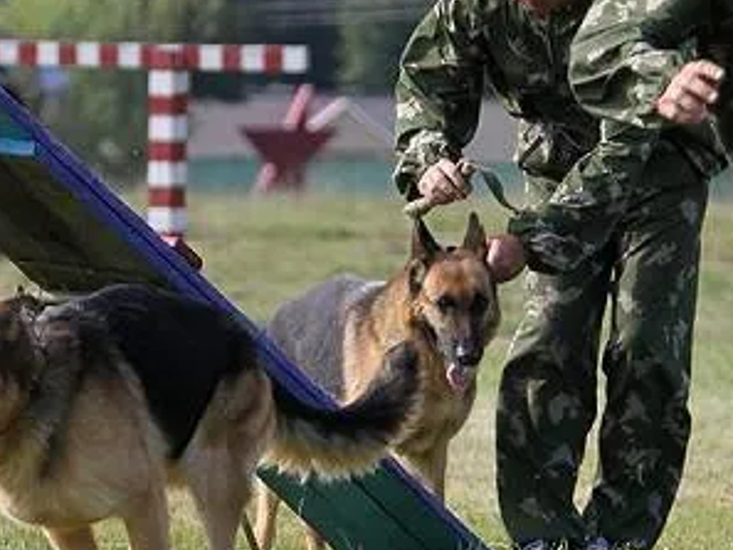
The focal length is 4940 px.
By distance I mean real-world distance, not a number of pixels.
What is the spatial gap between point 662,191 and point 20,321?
4.27m

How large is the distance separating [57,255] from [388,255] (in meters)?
32.1

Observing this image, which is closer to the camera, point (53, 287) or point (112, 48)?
point (53, 287)

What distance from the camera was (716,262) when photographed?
45.7 m

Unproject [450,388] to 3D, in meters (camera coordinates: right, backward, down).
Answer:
(0.27, -16.20, 0.37)

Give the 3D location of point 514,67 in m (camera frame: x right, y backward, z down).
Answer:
(0.46, -15.37, -0.65)

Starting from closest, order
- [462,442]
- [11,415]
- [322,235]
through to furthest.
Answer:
[11,415] < [462,442] < [322,235]

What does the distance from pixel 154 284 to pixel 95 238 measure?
208 mm

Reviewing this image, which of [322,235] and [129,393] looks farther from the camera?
[322,235]

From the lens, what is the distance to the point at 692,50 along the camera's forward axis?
38.5 feet

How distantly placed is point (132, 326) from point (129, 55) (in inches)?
820

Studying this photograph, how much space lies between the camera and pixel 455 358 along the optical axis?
15962 millimetres

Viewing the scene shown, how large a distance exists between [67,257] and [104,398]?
2.03 metres

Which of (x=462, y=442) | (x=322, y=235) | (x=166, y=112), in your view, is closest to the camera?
(x=462, y=442)

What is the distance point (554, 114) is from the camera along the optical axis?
15511 mm

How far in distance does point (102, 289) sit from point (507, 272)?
1050mm

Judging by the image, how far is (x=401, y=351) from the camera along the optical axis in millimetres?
13690

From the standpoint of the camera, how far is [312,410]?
12.7 meters

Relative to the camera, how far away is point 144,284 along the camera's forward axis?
41.5ft

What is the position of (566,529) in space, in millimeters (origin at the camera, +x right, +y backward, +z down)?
(629, -15554, 800)

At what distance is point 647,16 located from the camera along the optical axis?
37.8 feet

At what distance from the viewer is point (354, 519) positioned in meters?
14.0

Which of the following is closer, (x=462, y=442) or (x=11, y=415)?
(x=11, y=415)
